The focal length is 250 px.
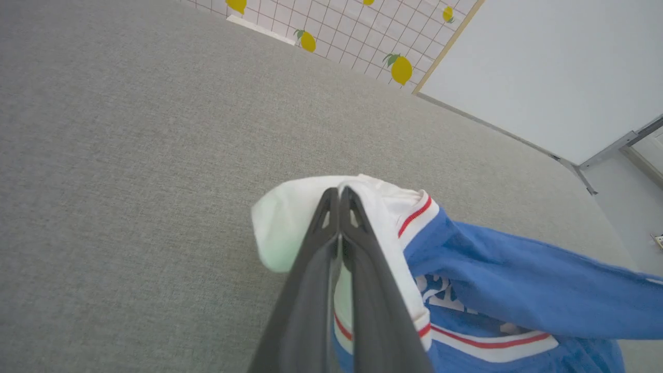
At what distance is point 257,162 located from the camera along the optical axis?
22.3cm

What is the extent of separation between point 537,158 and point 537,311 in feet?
1.41

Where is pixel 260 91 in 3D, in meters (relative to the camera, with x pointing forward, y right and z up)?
(0.281, -0.077, 0.096)

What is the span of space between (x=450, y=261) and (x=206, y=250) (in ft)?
0.57

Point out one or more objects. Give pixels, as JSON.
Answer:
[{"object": "white sleeve", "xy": [290, 218]}]

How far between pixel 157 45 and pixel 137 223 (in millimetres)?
210

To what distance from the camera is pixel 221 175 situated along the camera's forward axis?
204 mm

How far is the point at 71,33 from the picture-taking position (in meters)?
0.24

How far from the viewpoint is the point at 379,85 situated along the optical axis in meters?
0.41

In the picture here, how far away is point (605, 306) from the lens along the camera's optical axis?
19.9 cm

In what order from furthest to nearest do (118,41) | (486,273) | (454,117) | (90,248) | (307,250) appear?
1. (454,117)
2. (118,41)
3. (486,273)
4. (90,248)
5. (307,250)

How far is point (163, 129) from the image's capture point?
21.0 centimetres

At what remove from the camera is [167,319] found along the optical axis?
146mm

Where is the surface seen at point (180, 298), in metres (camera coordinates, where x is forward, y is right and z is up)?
(0.154, -0.093, -0.075)

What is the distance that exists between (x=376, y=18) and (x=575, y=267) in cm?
80.5

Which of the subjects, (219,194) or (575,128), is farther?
(575,128)

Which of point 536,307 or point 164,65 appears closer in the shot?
point 536,307

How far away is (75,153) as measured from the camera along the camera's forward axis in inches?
6.84
